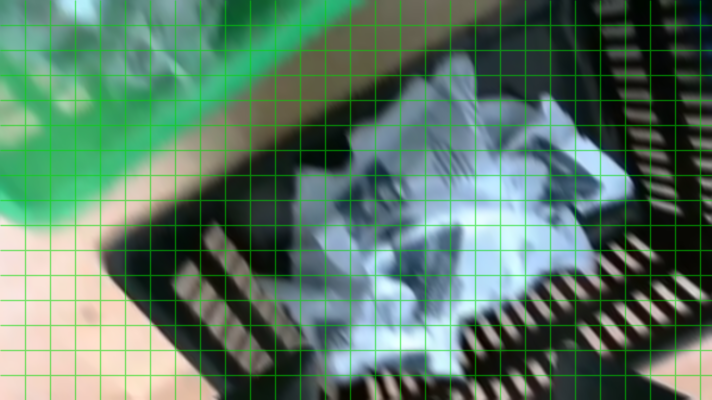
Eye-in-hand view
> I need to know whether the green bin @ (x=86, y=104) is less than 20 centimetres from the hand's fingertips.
yes
